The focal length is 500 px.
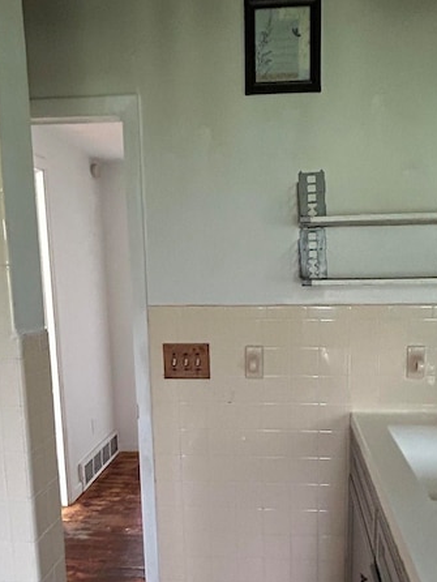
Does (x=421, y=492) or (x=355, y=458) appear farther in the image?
(x=355, y=458)

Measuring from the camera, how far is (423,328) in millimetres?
1809

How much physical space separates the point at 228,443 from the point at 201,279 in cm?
66

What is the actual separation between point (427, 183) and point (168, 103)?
0.99m

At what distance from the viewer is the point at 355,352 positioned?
1853 millimetres

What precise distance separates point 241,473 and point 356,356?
65cm

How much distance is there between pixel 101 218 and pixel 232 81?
2453 mm

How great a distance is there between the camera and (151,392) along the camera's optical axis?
6.58 ft

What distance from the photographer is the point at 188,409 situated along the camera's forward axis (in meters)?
1.99

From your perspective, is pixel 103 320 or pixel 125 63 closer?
pixel 125 63

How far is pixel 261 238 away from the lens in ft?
6.24

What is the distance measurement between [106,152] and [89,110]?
1945 mm

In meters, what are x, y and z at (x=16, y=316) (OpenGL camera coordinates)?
(-0.46, -0.06, -1.19)

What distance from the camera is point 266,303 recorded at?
191cm

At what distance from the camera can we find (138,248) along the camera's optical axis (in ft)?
6.47

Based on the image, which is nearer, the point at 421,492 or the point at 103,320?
the point at 421,492

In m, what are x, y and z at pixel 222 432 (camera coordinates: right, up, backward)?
(0.02, -0.57, -1.96)

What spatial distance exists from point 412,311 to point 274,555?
1.13 metres

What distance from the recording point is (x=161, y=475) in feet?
6.59

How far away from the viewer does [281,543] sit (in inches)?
76.6

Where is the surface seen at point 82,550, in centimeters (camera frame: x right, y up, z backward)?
(-73, -141, -267)

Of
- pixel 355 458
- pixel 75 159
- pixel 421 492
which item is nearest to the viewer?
pixel 421 492

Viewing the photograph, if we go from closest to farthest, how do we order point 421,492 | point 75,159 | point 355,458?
point 421,492, point 355,458, point 75,159
